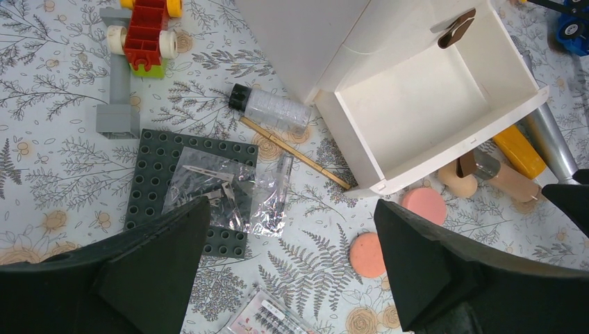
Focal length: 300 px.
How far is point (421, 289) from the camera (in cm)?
9.8
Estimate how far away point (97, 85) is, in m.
0.33
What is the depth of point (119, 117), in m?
0.30
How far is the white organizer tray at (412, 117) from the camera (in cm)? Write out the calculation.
True size ≈ 24.4 cm
Edges: (341, 149), (521, 59)
Apparent size = √((521 − 341)² + (149 − 59)²) = 201 px
Distance = focal length × true size ÷ apparent size = 300 × 24.4 ÷ 201 = 36.4 cm
